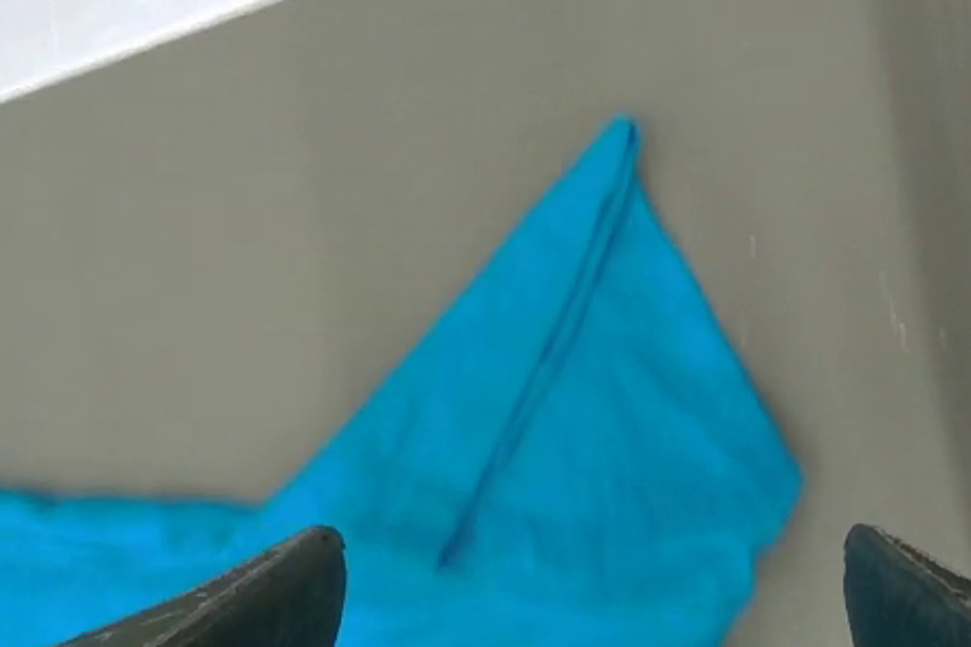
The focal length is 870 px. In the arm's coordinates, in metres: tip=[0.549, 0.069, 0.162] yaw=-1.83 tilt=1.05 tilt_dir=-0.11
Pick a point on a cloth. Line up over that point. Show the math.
Cloth: pixel (558, 496)
Where the gripper would land: (702, 553)
Offset right in the image ≈ -0.048 m
Offset up in the image ≈ 0.019 m
Image right, in the arm's axes = (cos(yaw), sin(yaw)) = (cos(-1.83), sin(-1.83)) = (-0.256, -0.967)
Image up, in the arm's axes = (-sin(yaw), cos(yaw)) = (0.967, -0.256)
Move = offset right × image right + offset up × image up = -0.048 × (-0.256, -0.967) + 0.019 × (0.967, -0.256) = (0.031, 0.042) m
Goal = tip + move = (0.549, 0.069) + (0.031, 0.042) = (0.580, 0.111) m
Length of the move = √(0.031² + 0.042²) = 0.052 m
Lined up before the move (within 0.02 m)? 0.052 ≥ 0.02, so no
